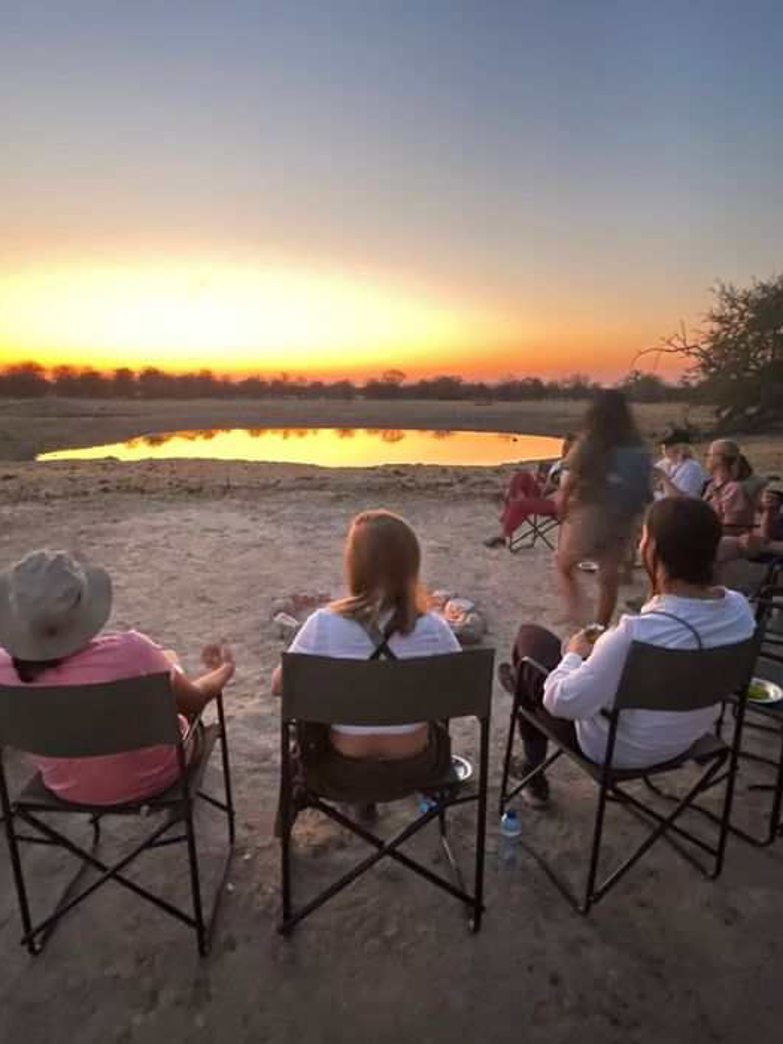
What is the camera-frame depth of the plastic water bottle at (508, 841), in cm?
286.5
